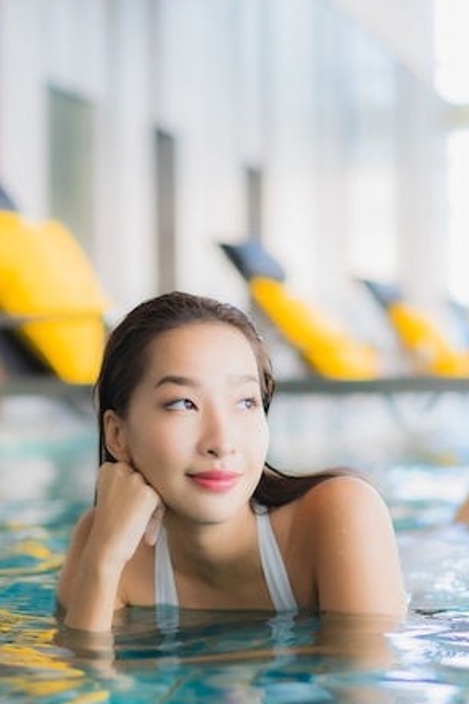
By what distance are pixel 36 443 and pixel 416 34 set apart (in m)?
9.56

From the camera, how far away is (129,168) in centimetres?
987

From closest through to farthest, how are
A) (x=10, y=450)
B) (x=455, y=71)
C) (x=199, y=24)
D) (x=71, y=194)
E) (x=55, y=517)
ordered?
1. (x=55, y=517)
2. (x=10, y=450)
3. (x=71, y=194)
4. (x=199, y=24)
5. (x=455, y=71)

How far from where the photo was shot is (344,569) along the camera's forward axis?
178 centimetres

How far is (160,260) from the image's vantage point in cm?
1052

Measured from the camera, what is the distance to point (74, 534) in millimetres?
2081

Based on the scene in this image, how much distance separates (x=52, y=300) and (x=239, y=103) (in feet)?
22.9

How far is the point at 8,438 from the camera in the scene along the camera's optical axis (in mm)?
7714

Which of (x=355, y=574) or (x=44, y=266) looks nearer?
(x=355, y=574)

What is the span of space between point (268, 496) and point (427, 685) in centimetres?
47

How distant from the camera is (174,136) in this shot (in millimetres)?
10553

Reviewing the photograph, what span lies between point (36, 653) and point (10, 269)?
3433 millimetres

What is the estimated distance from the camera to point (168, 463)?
1.73 meters

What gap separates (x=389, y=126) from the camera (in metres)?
15.7

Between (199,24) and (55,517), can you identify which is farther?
(199,24)

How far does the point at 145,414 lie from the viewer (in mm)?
1762

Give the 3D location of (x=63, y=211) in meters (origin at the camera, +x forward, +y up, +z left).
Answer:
(9.16, 0.92, 1.12)

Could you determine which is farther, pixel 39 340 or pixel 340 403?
pixel 340 403

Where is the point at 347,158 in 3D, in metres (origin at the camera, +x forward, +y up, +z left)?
(14.79, 2.06, -1.21)

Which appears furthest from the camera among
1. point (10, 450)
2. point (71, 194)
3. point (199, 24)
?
point (199, 24)

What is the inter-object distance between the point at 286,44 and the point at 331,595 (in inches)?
454

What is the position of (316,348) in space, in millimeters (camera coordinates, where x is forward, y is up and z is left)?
(6865, 16, -408)

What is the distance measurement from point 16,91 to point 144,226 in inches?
76.6
